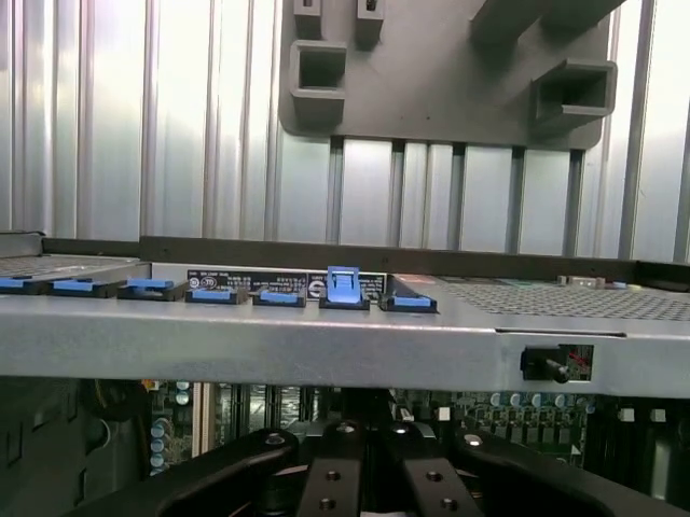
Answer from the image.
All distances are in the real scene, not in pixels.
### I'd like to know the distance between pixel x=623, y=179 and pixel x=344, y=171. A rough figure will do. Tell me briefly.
It comes to 19 cm.

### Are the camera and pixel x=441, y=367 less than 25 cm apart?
yes

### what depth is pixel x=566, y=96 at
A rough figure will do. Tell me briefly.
Maybe 26 cm.

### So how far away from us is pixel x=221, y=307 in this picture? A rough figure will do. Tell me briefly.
12 cm from the camera.

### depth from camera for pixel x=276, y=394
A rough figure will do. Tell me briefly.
I'd say 26 cm.

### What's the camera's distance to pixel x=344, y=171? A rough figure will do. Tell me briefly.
Close to 27 cm.

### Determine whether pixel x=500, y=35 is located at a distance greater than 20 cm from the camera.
yes

